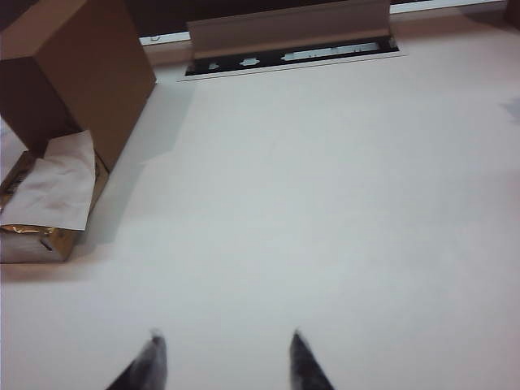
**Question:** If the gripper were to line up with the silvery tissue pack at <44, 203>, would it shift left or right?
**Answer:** left

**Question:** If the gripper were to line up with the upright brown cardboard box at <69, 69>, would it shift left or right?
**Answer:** left

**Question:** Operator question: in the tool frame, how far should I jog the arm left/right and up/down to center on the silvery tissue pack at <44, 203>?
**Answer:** left: 239 millimeters / down: 141 millimeters

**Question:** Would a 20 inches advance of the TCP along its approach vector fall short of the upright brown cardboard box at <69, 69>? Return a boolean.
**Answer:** false

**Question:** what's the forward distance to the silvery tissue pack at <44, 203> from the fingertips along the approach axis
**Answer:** 275 millimeters

